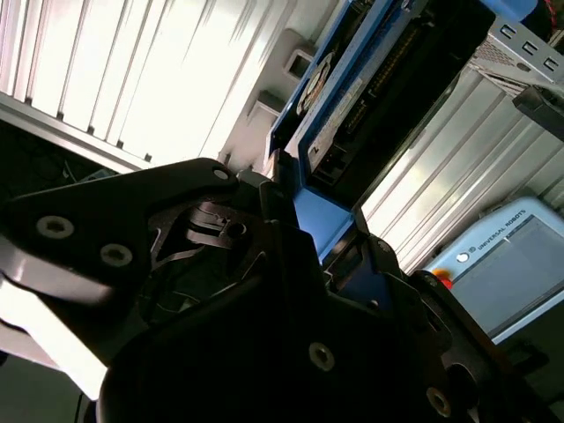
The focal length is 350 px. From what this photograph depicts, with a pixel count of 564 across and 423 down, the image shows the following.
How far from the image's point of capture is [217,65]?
41.6 cm

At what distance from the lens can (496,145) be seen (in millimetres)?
465

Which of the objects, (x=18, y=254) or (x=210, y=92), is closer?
(x=18, y=254)

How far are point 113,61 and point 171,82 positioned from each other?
0.232 ft

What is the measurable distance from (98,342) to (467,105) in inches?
19.23

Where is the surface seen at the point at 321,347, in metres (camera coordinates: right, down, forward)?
(0.008, 0.027, 0.068)

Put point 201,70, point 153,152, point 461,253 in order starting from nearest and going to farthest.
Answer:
point 201,70, point 153,152, point 461,253

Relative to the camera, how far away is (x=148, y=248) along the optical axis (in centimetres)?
7.4

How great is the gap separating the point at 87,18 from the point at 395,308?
459 millimetres

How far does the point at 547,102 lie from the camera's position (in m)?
0.288

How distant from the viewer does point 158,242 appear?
0.305 ft

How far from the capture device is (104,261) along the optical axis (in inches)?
2.62

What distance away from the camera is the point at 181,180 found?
9.8cm

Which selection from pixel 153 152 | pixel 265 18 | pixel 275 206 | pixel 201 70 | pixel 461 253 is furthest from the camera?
pixel 461 253

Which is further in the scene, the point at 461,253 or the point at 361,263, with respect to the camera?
the point at 461,253

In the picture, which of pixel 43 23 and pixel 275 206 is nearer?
pixel 275 206

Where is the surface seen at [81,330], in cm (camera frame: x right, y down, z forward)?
(-3.6, 2.2, 6.3)

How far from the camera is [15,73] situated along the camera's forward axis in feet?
1.380

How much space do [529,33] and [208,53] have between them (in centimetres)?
31.5

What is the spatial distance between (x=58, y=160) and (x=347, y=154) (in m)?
1.526

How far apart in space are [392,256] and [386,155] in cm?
3.7

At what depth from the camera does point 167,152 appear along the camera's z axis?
1.554 feet

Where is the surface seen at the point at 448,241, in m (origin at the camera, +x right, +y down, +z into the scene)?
(0.262, 0.050, 0.543)
